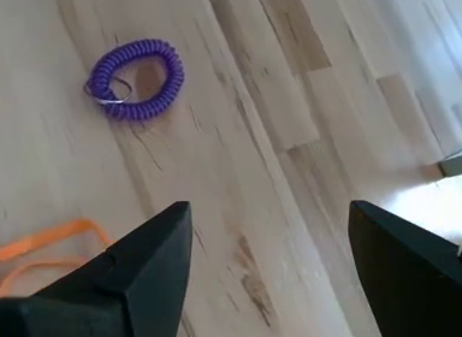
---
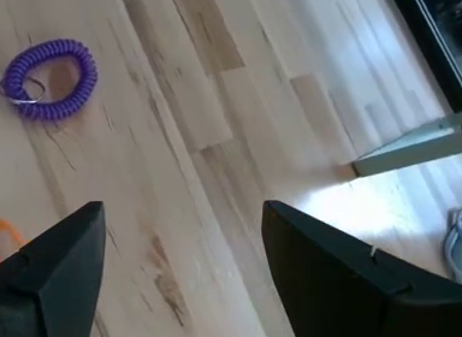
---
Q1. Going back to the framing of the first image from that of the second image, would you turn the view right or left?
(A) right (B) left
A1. B

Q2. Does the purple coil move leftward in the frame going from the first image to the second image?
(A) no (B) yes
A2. B

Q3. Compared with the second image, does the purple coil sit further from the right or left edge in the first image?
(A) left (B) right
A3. A

